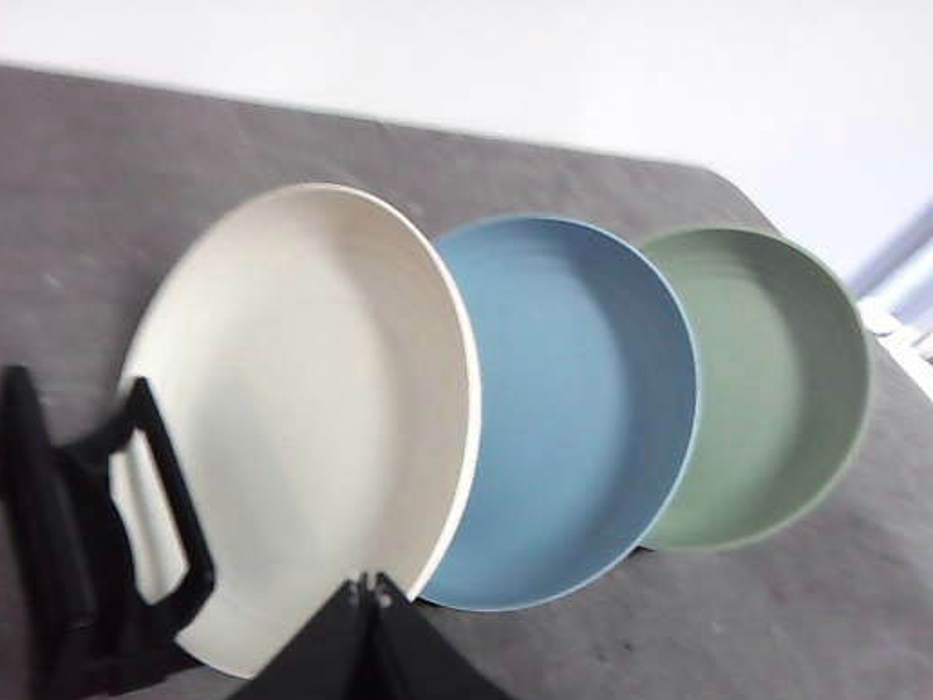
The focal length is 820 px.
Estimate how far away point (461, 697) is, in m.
0.090
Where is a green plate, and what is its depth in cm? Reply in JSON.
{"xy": [774, 321], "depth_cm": 49.5}
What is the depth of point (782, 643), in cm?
55.3
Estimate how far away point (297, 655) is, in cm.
10.1
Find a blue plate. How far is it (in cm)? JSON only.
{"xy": [581, 326], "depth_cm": 41.6}
